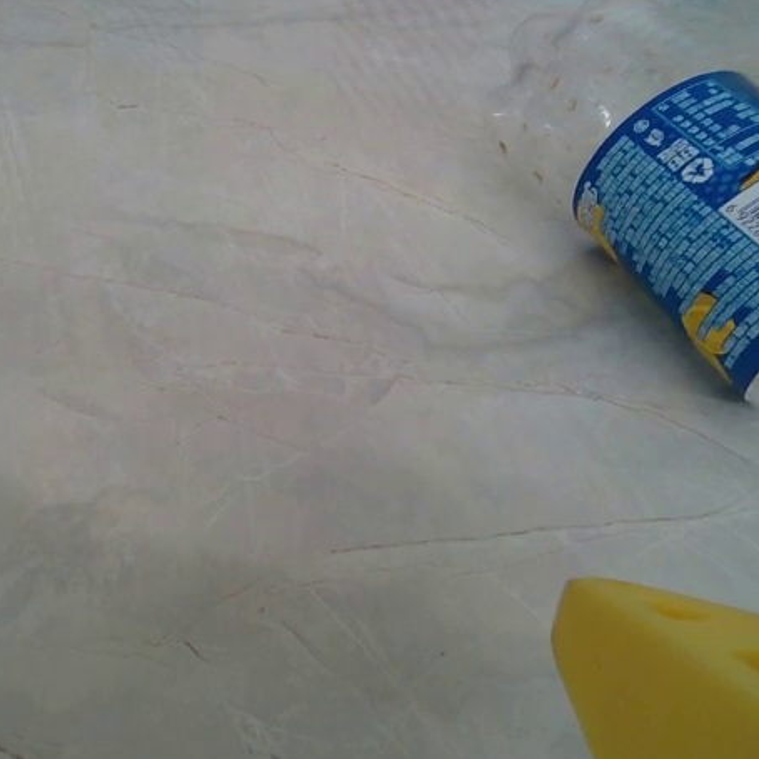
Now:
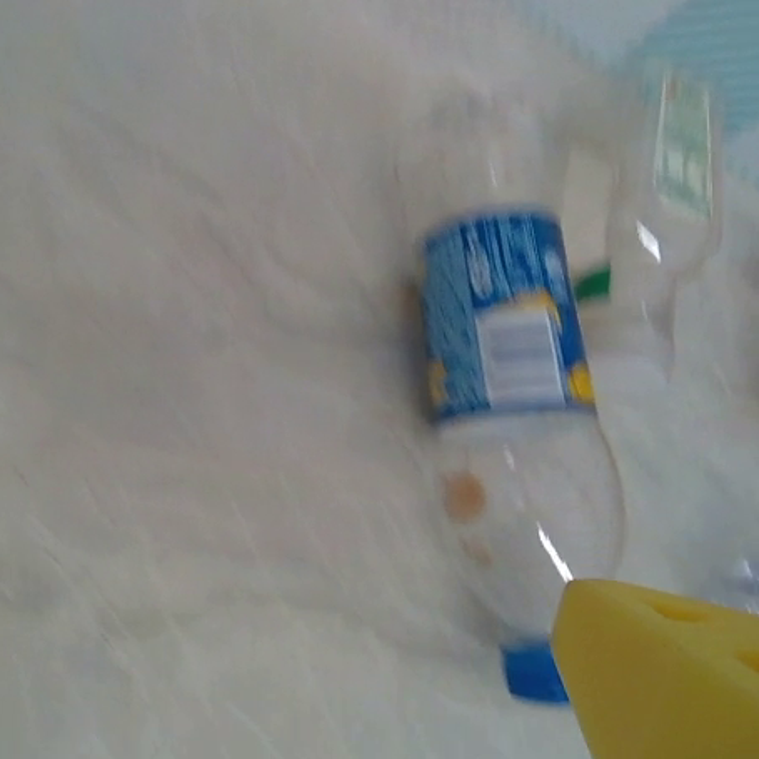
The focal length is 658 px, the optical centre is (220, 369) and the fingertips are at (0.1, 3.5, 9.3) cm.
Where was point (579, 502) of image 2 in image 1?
out of view
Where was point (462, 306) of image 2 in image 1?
[689, 208]
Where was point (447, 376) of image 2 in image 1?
[719, 302]
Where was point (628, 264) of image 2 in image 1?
out of view
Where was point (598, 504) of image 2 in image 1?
out of view
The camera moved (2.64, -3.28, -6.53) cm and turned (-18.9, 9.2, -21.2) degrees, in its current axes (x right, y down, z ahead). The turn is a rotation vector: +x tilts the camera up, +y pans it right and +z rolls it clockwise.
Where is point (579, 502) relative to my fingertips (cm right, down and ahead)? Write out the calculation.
Same point in image 1: out of view, so can't triangulate
Estimated depth ≈ 22.1 cm
Right of the camera = (x − centre x) × depth ÷ focal length = (579 − 220) × 22.1 ÷ 658 = 12.1 cm
Down from the camera = (y − centre y) × depth ÷ focal length = (502 − 369) × 22.1 ÷ 658 = 4.5 cm
Offset = (right, down, depth) − fingertips = (12.1, 4.5, 22.1) − (0.1, 3.5, 9.3) = (12.0, 1.0, 12.8) cm
Between the fingers? no
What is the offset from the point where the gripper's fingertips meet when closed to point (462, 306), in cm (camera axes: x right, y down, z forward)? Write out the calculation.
Same point in image 1: (689, 208)
Lens distortion: small
Corrected for the turn = (689, 208) rotated by (18.9, -9.2, 21.2) degrees = (644, 158)
Disparity in x = 644 − 462 = 182 px
Pixels from centre = 644 − 220 = 424 px
Depth = (focal length × move right − pixels from centre × move ahead) ÷ disparity = (658 × 2.64 − 424 × (-6.53)) ÷ 182 = (1737.12 − (-2768.72)) ÷ 182 = 4505.84 ÷ 182 = 24.8 cm
Right of the camera = (x − centre x) × depth ÷ focal length = (462 − 220) × 24.8 ÷ 658 = 9.1 cm
Down from the camera = (y − centre y) × depth ÷ focal length = (306 − 369) × 24.8 ÷ 658 = -2.4 cm
Offset = (right, down, depth) − fingertips = (9.1, -2.4, 24.8) − (0.1, 3.5, 9.3) = (9.0, -5.9, 15.5) cm
Between the fingers? no
